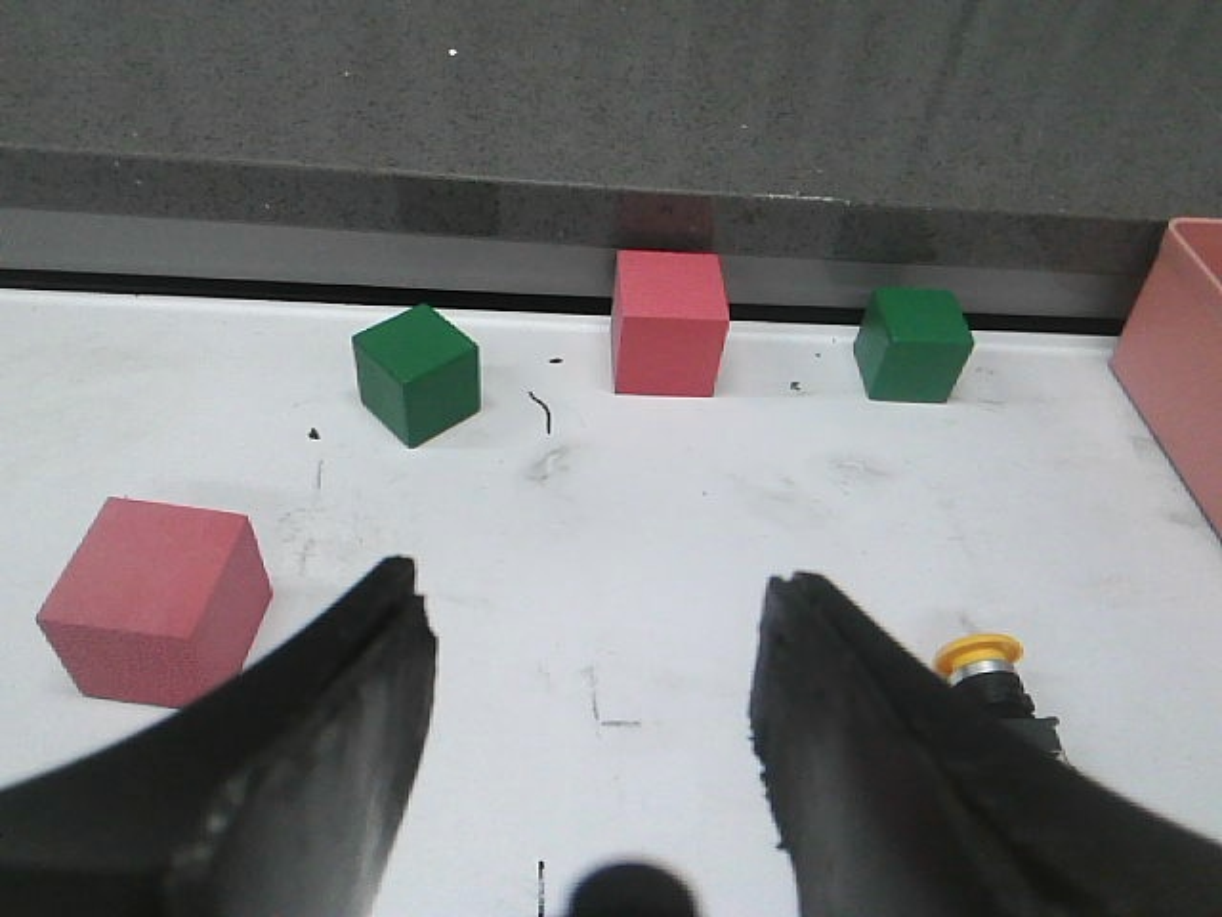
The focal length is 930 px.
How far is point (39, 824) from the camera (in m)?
0.062
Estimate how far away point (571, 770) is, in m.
0.386
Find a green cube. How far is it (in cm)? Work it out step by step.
Position in the image: (417, 363)
Edges: (391, 317), (447, 428)
Apparent span = √((447 − 391)² + (428 − 317)²) = 124 px
True span ≈ 6.6 cm
Distance from the camera = focal length × true span / apparent span = 930 × 6.6 / 124 = 49.5 cm
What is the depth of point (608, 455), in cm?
51.2
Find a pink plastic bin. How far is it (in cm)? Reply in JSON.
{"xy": [1169, 352], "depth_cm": 53.9}
